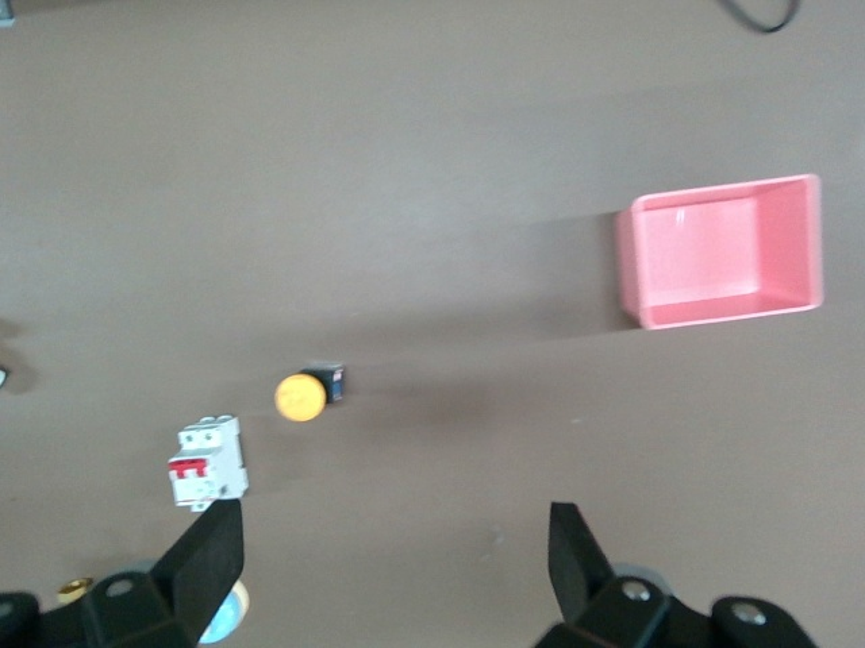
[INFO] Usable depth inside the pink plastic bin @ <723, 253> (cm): 6.6 centimetres
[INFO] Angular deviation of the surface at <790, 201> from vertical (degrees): 5 deg
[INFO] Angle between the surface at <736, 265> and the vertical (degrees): 89 deg
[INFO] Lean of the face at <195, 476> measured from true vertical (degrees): 74 deg
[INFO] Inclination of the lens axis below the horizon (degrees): 83 deg
